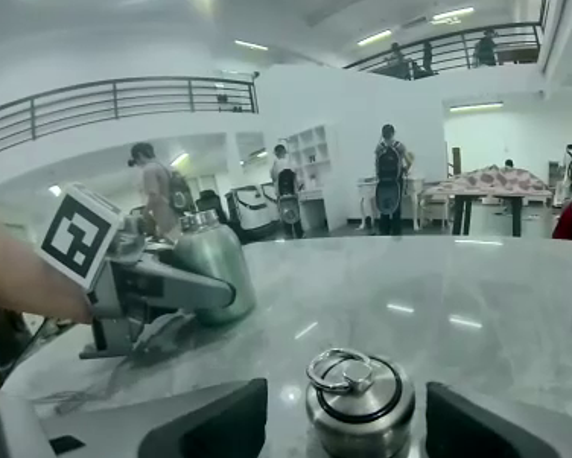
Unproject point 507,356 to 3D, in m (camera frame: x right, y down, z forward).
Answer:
(0.150, 0.085, 0.096)

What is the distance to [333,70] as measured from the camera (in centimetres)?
396.2

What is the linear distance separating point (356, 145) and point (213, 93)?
3.741 m

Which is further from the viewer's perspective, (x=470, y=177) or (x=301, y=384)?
(x=470, y=177)

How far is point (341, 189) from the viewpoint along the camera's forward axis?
4412mm

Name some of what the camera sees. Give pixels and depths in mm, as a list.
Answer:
- lid (361, 405): 74 mm

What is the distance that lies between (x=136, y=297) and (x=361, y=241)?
1.306 feet

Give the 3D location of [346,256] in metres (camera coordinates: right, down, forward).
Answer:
(0.103, 0.047, 0.388)

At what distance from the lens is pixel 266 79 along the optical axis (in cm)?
523.3

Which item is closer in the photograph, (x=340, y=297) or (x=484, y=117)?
(x=340, y=297)

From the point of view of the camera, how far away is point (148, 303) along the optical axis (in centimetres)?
20.5

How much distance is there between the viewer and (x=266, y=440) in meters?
0.101

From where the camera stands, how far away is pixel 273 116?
17.359ft

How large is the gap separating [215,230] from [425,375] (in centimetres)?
23.3

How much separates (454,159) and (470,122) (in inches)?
60.00

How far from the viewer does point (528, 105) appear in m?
3.282

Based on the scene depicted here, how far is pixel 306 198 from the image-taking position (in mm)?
4592

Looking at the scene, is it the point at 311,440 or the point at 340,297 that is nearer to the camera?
the point at 311,440
